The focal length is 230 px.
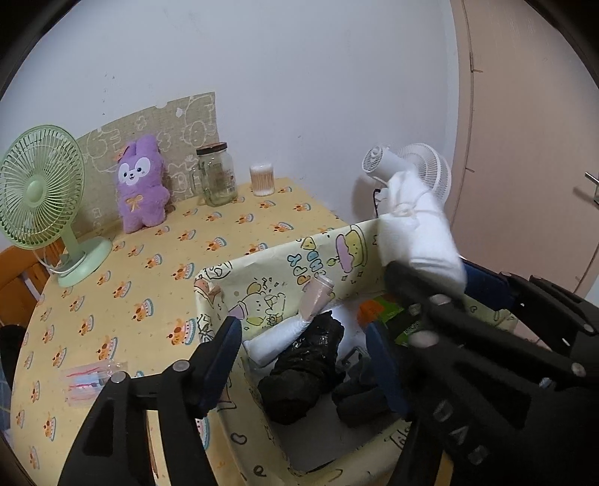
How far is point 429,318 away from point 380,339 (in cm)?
2.2

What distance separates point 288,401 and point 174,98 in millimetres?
632

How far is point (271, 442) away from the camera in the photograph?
0.095 meters

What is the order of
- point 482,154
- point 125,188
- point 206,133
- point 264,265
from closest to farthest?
point 264,265 → point 125,188 → point 206,133 → point 482,154

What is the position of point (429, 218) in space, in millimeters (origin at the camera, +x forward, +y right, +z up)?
(109, 68, 23)

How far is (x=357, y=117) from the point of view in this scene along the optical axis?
627 millimetres

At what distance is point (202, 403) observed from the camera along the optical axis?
0.060 metres

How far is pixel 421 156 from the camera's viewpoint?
1.932 ft

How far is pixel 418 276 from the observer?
0.313ft

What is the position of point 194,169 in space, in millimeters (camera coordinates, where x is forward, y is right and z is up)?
(522, -282, 242)

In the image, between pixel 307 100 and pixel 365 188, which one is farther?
pixel 365 188

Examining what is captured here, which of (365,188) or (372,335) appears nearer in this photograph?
(372,335)

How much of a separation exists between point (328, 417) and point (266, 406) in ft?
0.160

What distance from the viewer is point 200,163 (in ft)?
1.427

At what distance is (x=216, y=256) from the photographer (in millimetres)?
336

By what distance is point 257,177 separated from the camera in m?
0.499

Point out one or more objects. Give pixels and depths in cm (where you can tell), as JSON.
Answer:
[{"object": "clear plastic packet", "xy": [90, 381]}, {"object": "storage bin", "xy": [262, 262], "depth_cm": 16.4}, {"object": "crumpled black cloth", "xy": [307, 370], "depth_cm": 14.5}, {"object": "beige printed board", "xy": [180, 120], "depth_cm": 43.3}, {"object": "table", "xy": [157, 262], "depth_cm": 33.2}, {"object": "green packet", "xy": [401, 322]}]

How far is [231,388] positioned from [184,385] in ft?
0.117
